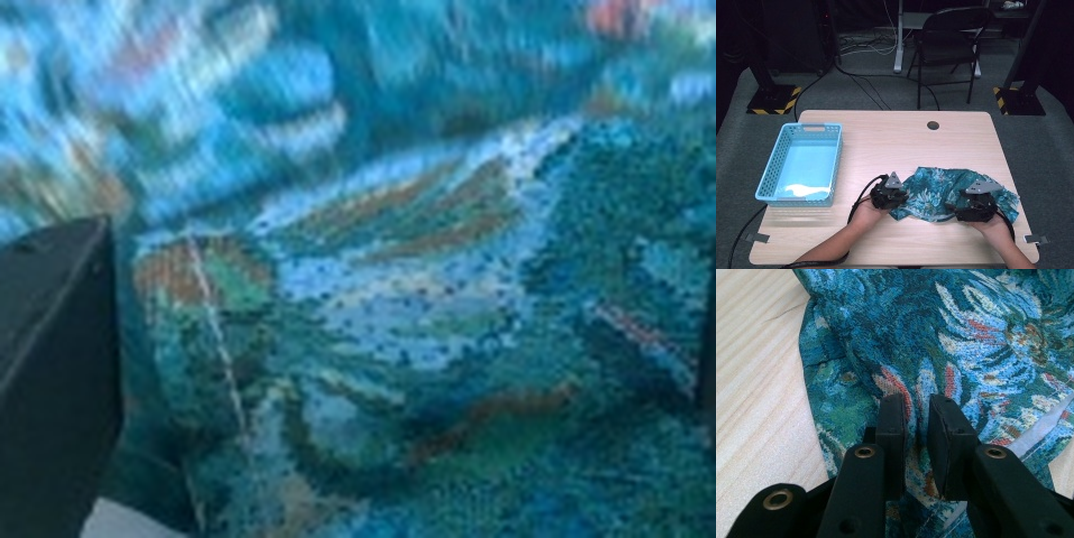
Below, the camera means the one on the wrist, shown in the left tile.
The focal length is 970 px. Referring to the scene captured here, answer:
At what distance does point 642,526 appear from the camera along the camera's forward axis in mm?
120

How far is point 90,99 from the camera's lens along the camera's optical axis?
0.572 ft

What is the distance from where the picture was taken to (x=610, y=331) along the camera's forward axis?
0.433ft

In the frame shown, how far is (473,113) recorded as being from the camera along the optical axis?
0.173 metres

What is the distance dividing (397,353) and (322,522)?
2.6 cm

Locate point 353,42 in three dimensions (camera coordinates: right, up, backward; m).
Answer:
(-0.001, 0.042, -0.177)

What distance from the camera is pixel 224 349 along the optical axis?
131 mm

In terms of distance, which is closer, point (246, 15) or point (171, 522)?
point (171, 522)

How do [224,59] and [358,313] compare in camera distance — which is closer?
[358,313]

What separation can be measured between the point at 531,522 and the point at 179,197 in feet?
0.266

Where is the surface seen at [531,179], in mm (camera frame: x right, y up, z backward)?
(26, 14, -149)

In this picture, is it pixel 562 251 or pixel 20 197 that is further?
pixel 20 197

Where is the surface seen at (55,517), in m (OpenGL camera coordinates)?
(-0.025, -0.021, -0.081)

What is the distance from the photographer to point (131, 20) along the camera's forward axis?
0.591 feet

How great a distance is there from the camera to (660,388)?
0.131 metres

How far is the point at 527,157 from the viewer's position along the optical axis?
15.1 centimetres

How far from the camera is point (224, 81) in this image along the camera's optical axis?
0.174 meters

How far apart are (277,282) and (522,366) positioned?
0.120ft

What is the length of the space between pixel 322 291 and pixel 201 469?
3.2 centimetres

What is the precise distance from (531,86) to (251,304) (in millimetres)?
73

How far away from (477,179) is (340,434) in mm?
45
